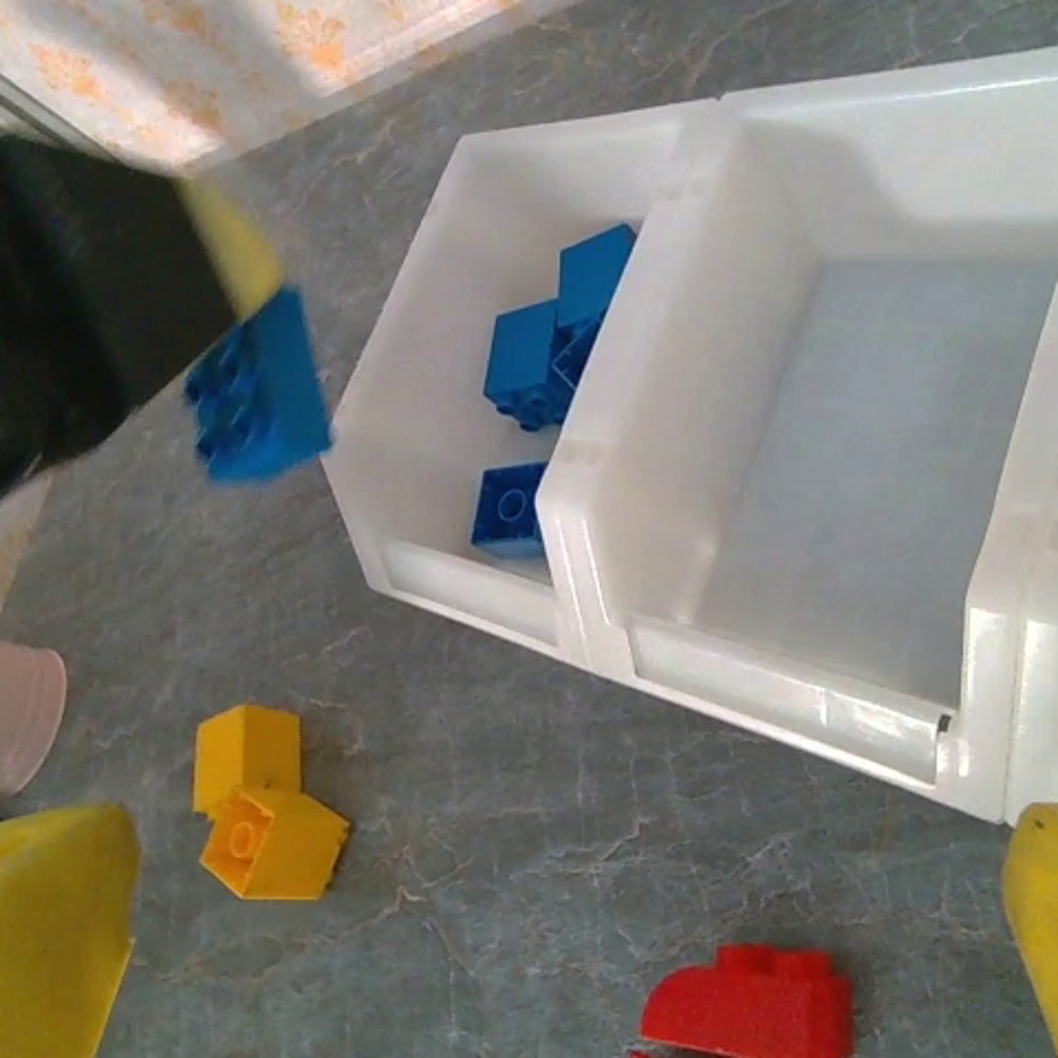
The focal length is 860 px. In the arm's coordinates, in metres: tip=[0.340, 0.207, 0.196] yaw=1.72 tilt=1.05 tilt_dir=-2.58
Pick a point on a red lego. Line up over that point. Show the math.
Red lego: at (765, 1001)
Going straight down, the gripper lands at: (957, 907)
Offset right in the picture ~ -0.043 m
Offset up in the picture ~ -0.021 m
Picture right, in the arm's axes = (cos(yaw), sin(yaw)) = (cos(1.72), sin(1.72)) = (-0.149, 0.989)
Picture up, in the arm's axes = (-sin(yaw), cos(yaw)) = (-0.989, -0.149)
Move = offset right * picture right + offset up * picture up = -0.043 * (-0.149, 0.989) + (-0.021) * (-0.989, -0.149) = (0.027, -0.039) m
New position = tip + move = (0.340, 0.207) + (0.027, -0.039) = (0.367, 0.168) m
Distance to move = sqrt(0.027**2 + (-0.039)**2) = 0.047 m
Already lined up (within 0.02 m)? 0.047 >= 0.02, so no
